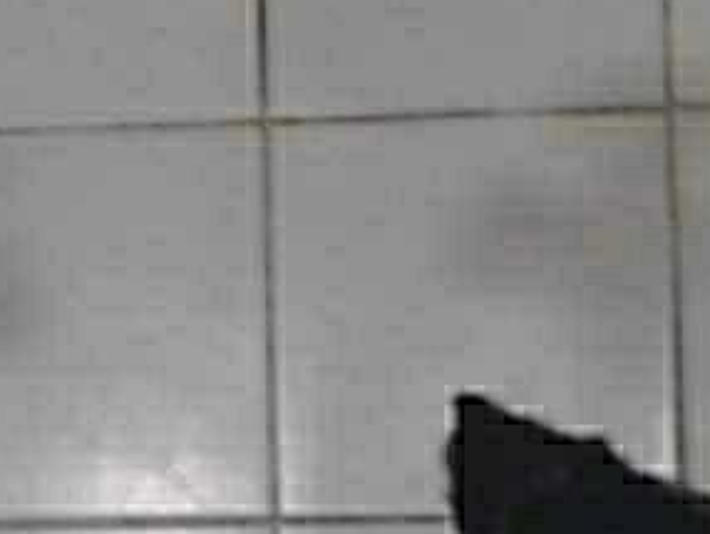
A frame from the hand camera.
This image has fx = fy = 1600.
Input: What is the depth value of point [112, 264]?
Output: The camera is 116.4 centimetres from point [112, 264].
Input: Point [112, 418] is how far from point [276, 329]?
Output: Close to 13.6 centimetres.
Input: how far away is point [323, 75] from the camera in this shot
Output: 117.7 centimetres or so.
